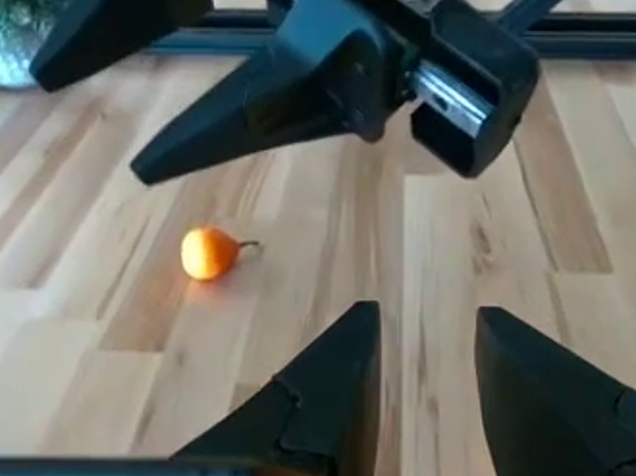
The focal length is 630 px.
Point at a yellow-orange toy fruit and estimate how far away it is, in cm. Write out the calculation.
Position in the image: (211, 247)
Endpoints: (181, 245), (234, 263)
Apparent size = √((234 − 181)² + (263 − 245)²) = 56 px
Real size ≈ 3.4 cm
Distance from the camera = focal length × real size / apparent size = 630 × 3.4 / 56 = 38.2 cm
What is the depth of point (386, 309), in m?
0.37
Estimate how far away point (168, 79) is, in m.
0.59
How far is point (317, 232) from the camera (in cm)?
42.4
